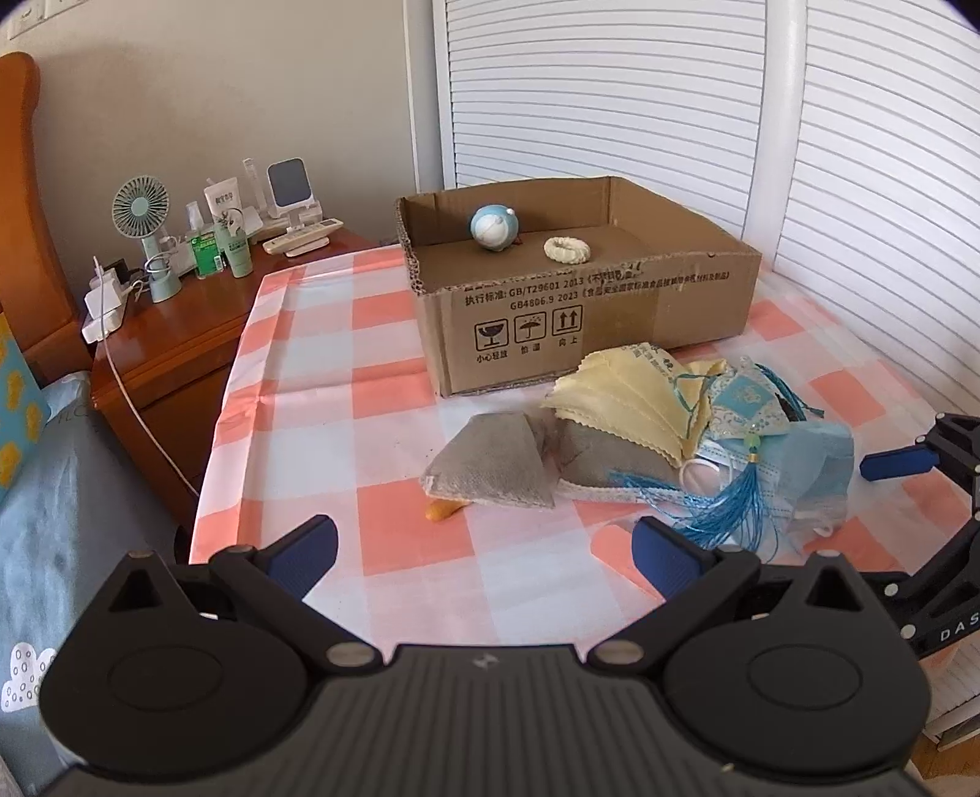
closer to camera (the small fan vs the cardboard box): the cardboard box
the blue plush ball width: 0.047 metres
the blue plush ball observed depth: 0.405 metres
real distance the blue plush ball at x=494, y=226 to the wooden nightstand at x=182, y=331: 0.421 metres
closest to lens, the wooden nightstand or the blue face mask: the blue face mask
